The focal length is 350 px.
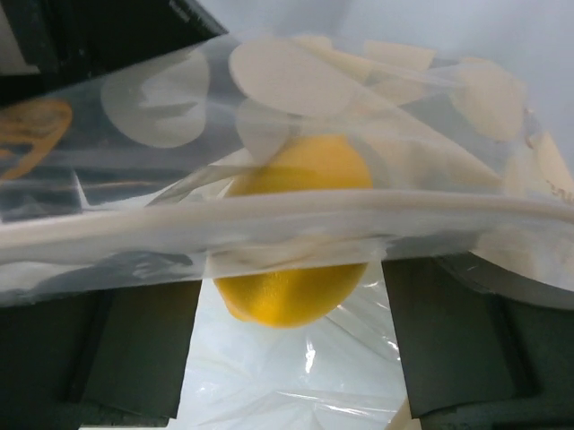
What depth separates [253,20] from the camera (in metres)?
0.20

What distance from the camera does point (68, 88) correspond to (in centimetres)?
8.6

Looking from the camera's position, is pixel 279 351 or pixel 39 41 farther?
pixel 279 351

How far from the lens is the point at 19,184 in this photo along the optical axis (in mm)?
90

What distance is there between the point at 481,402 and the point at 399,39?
170mm

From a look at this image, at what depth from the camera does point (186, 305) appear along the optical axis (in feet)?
0.36

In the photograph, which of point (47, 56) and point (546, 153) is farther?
point (546, 153)

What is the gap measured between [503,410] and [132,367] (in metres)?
0.08

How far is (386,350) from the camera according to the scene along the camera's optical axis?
183 millimetres

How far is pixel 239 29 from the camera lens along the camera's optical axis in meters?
0.20

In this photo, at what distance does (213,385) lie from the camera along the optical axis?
21.2cm

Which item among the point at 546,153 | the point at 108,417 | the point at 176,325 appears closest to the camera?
the point at 108,417

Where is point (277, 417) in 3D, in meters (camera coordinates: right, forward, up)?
(-0.015, 0.199, -0.121)

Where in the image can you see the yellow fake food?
[287,309]

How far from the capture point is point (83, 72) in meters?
0.09

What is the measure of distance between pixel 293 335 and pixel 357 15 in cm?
17.7

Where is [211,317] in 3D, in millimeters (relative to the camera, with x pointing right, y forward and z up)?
(-57, 214, -68)

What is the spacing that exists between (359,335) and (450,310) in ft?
0.39
